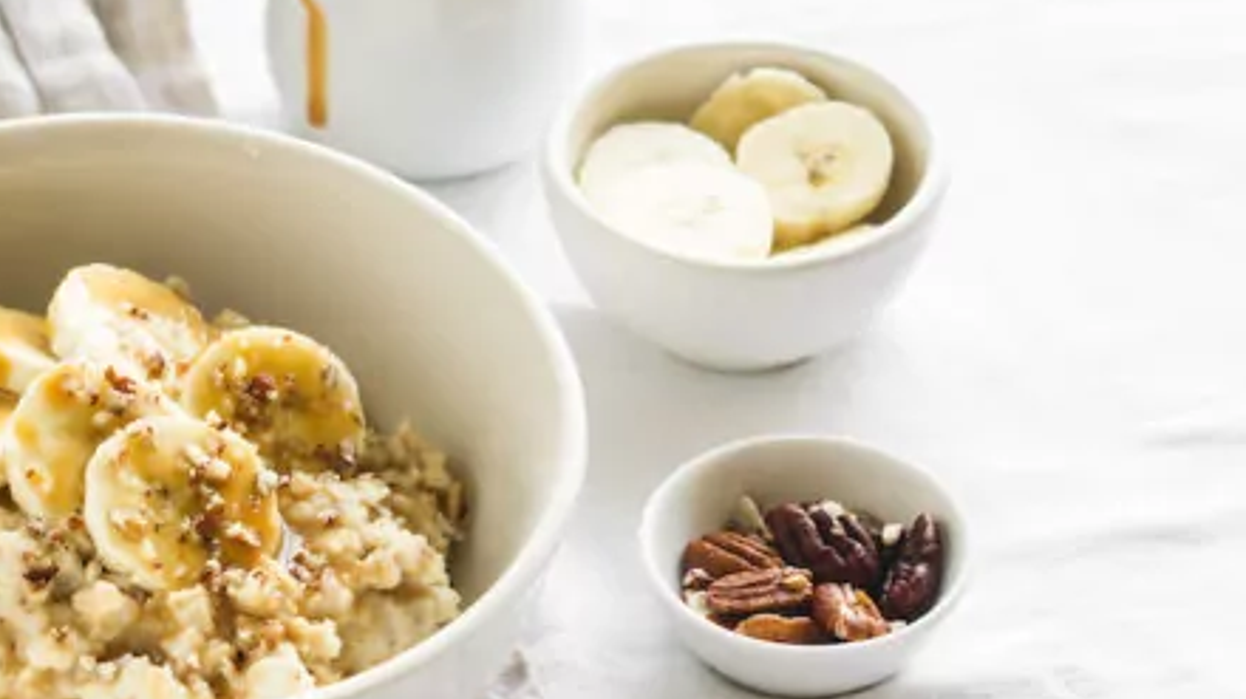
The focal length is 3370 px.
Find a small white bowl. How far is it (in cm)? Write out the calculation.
Pixel: (760, 287)
Edge pixels: (547, 193), (924, 244)
Size in the image = √((924 - 547)² + (244 - 193)²) = 380 px
Physical size ≈ 7.9 cm
Distance from the camera = focal length · physical size / size in the image = 3370 · 7.9 / 380 = 70.1 cm
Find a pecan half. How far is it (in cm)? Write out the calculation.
Pixel: (828, 544)
Edge pixels: (766, 513), (882, 575)
Size in the image = √((882 - 766)² + (575 - 513)²) = 132 px
Physical size ≈ 2.6 cm
Distance from the camera = focal length · physical size / size in the image = 3370 · 2.6 / 132 = 66.4 cm
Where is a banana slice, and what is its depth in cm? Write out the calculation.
Pixel: (179, 502)
Edge pixels: (86, 493), (278, 513)
Size in the image = √((278 - 86)² + (513 - 493)²) = 193 px
Physical size ≈ 3.5 cm
Distance from the camera = focal length · physical size / size in the image = 3370 · 3.5 / 193 = 61.1 cm
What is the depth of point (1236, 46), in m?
0.82
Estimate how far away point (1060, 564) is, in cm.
67.9
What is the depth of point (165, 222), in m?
0.69
